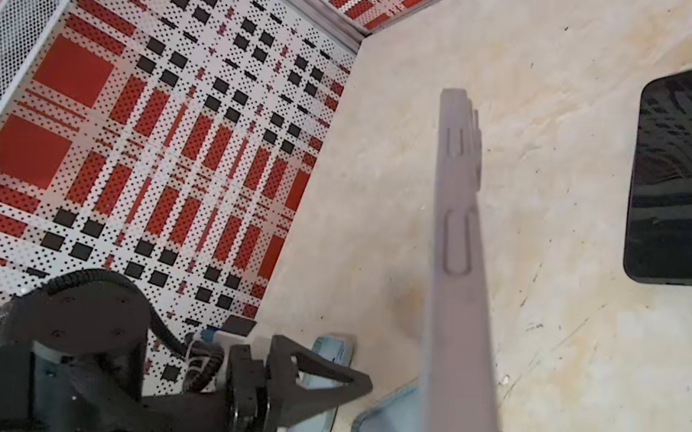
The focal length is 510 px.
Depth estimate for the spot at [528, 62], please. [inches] I'd say 20.0 in.
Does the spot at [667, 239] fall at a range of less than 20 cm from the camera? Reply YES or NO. NO
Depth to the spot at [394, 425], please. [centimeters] The spot at [394, 425] sits about 47.4 cm away.
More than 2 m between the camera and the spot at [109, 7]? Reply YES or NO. NO
